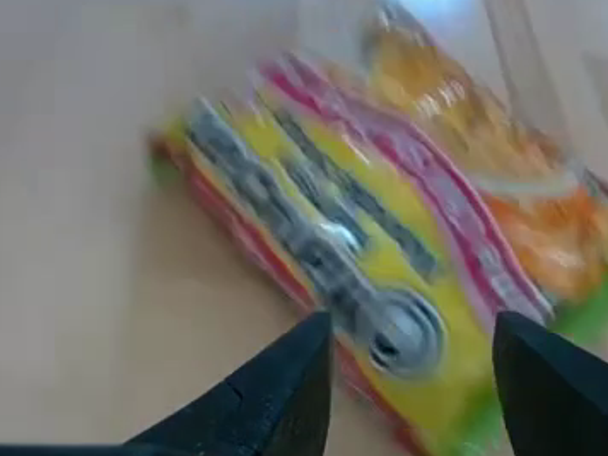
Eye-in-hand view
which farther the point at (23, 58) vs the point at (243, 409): the point at (23, 58)
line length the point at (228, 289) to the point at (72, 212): 0.055 m
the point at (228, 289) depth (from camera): 0.172 m
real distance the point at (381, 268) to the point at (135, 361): 0.073 m
